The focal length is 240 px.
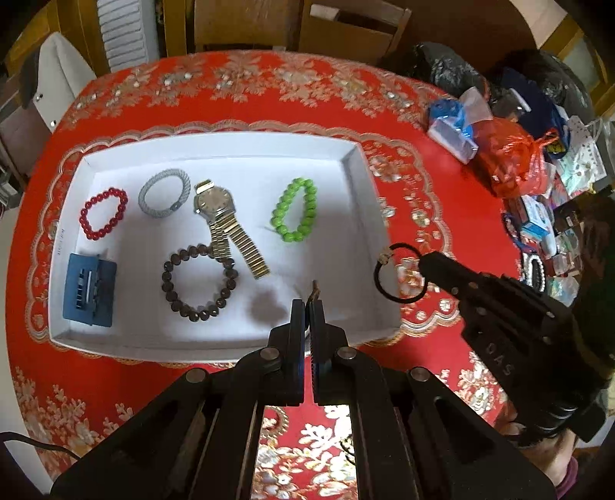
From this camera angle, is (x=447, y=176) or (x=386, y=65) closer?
(x=447, y=176)

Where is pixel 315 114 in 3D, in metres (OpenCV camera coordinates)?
(0.016, -0.198, 0.301)

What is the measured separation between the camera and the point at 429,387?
0.060 metres

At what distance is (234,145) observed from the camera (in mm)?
231

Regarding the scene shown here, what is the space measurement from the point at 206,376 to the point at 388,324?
0.591ft

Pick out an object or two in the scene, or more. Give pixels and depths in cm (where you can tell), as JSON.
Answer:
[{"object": "watch", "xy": [215, 202], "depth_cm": 20.8}, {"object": "blue clip", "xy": [90, 290]}]

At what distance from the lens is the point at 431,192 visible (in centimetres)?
30.4

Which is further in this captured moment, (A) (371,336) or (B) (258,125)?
(B) (258,125)

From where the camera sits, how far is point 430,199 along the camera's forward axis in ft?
0.979

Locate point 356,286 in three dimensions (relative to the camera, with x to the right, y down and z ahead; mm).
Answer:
(51, 35, 228)

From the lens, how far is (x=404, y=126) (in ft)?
1.137

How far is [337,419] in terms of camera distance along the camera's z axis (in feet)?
0.599

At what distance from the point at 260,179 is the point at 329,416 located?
249 millimetres

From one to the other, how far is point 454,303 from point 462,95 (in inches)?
16.37

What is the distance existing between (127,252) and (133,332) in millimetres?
77

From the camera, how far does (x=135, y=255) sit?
0.609 ft

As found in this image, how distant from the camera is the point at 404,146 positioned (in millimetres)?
324

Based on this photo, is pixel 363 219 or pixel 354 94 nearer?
pixel 363 219
